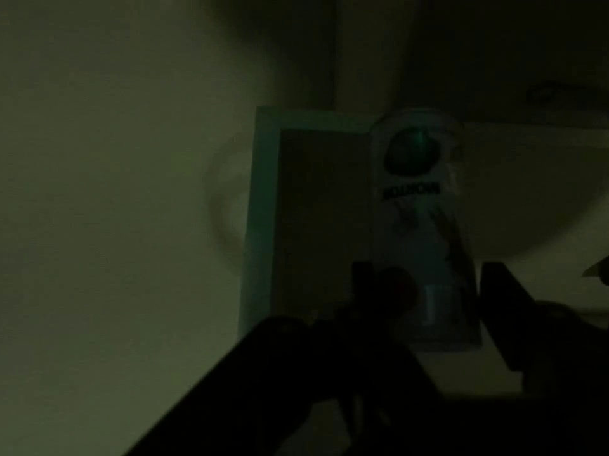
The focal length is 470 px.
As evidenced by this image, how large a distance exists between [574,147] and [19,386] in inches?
25.19

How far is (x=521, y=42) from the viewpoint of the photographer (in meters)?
0.202

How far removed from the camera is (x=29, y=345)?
596 mm

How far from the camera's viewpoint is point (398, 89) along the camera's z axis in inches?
9.30

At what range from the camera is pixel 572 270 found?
44.3 centimetres

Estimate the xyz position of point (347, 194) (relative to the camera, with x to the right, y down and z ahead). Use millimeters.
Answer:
(29, -22, 308)

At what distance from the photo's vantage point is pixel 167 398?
1.950 feet

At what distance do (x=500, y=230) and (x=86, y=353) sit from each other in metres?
0.505

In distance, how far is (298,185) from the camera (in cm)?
29.6

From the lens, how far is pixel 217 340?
601mm

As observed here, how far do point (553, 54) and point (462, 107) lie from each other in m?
0.050

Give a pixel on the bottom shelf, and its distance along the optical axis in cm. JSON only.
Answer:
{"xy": [572, 141], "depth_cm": 25.1}

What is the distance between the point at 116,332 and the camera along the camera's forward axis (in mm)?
599

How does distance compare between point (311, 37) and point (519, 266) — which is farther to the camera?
point (519, 266)

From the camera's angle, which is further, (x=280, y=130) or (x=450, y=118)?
(x=280, y=130)

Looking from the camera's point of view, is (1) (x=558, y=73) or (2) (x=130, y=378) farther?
(2) (x=130, y=378)

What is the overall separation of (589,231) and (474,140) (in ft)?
0.579

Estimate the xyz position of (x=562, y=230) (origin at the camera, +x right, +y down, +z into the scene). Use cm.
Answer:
(20.7, 0.2, 35.8)
